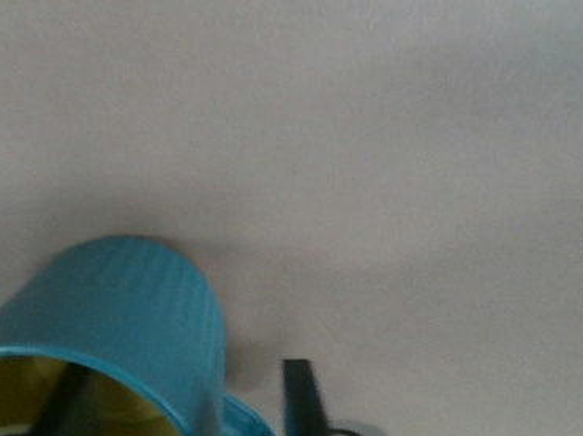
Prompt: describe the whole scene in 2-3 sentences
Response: A blue ribbed cup with a yellow inside is at the lower left, partly cut off by the frame, with another blue piece next to it. Dark parts, likely the gripper's, stick up from the bottom edge. The rest is a plain, empty light grey surface with soft shadows.

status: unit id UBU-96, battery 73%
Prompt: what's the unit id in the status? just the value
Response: UBU-96

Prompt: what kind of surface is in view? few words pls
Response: Plain light grey surface

Prompt: the spot at (112,242) vs the spot at (184,383), which is further away
Response: the spot at (112,242)

Prompt: The cup @ (125,330) is how far from the camera? [centimetres]
Response: around 14.3 cm

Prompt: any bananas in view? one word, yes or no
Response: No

